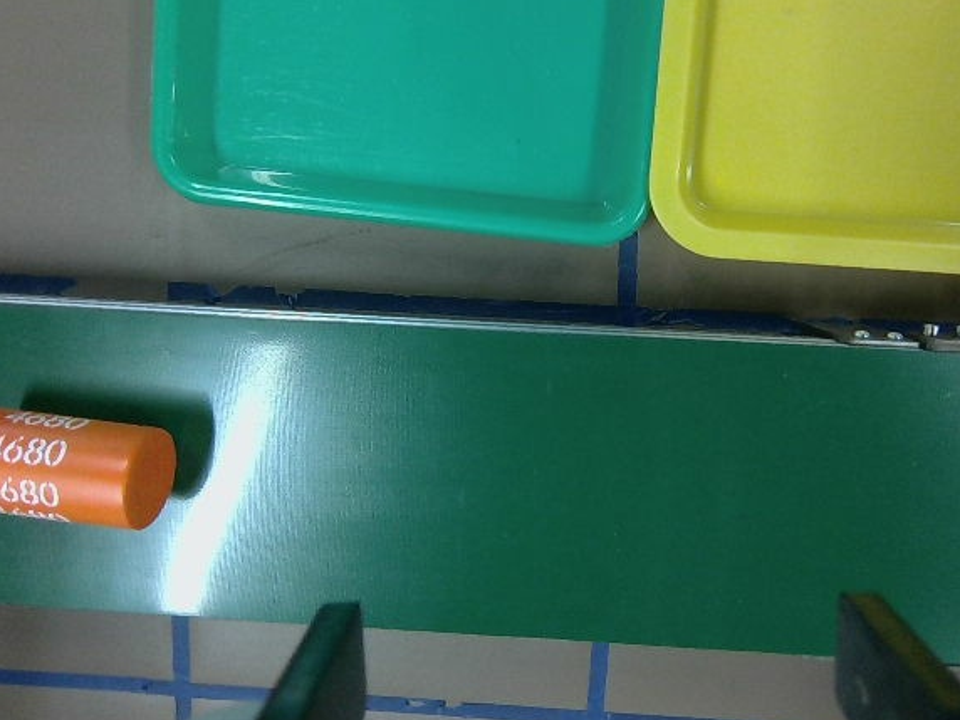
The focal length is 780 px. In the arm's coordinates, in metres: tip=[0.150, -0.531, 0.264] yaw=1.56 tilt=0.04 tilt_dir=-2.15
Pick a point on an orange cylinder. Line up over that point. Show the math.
Orange cylinder: at (66, 469)
Where the gripper would land: (580, 424)
Offset right in the image ≈ -0.217 m
Offset up in the image ≈ -0.008 m
Image right, in the arm's axes = (cos(yaw), sin(yaw)) = (cos(1.56), sin(1.56)) = (0.011, 1.000)
Image up, in the arm's axes = (-sin(yaw), cos(yaw)) = (-1.000, 0.011)
Move = offset right · image right + offset up · image up = -0.217 · (0.011, 1.000) + (-0.008) · (-1.000, 0.011) = (0.006, -0.217) m
New position = tip + move = (0.150, -0.531) + (0.006, -0.217) = (0.156, -0.748) m
Distance to move = √(0.006² + (-0.217)²) = 0.217 m
Lined up to begin with (within 0.02 m)? 0.217 ≥ 0.02, so no
